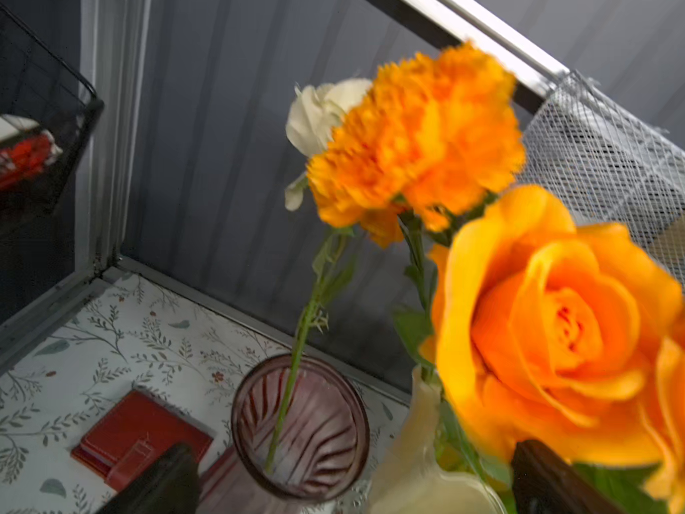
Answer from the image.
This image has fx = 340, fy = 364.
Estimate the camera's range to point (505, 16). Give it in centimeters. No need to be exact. 32 cm
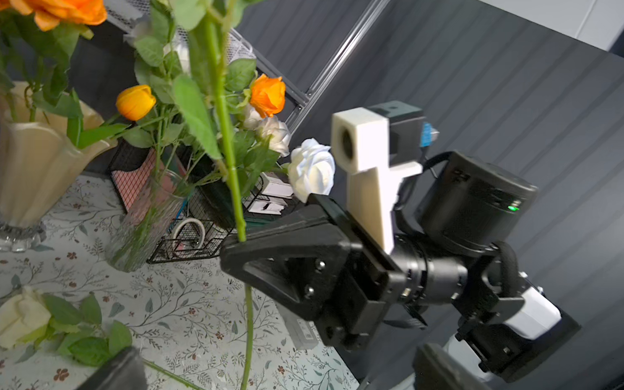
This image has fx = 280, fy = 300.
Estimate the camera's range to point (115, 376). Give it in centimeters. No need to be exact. 7 cm
